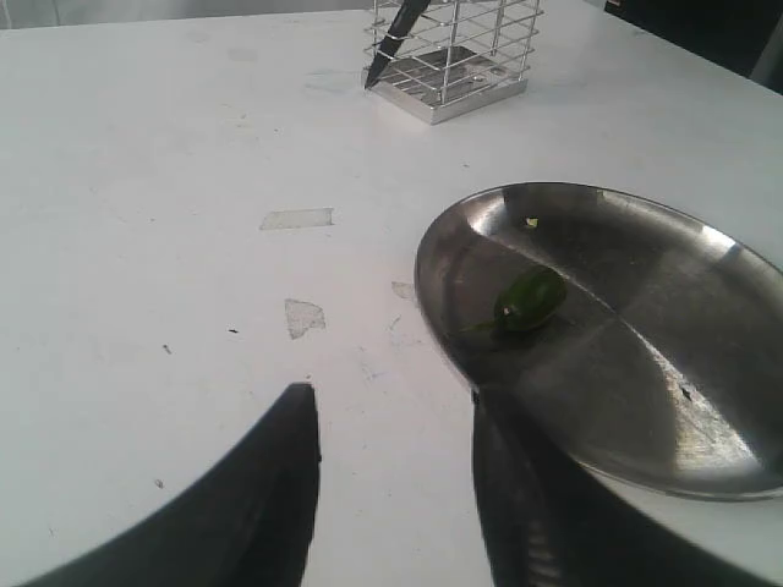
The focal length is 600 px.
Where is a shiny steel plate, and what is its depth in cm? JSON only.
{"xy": [653, 373], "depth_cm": 33.9}
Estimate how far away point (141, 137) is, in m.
0.477
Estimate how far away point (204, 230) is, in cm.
38.9
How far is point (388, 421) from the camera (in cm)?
28.6
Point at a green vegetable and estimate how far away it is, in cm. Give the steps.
Position in the image: (536, 292)
Endpoints: (501, 292), (535, 327)
Apparent span = sqrt((535 - 501)^2 + (327 - 292)^2) = 49 px
True span ≈ 2.8 cm
Depth = focal length * true span / apparent span = 600 * 2.8 / 49 = 34.3 cm
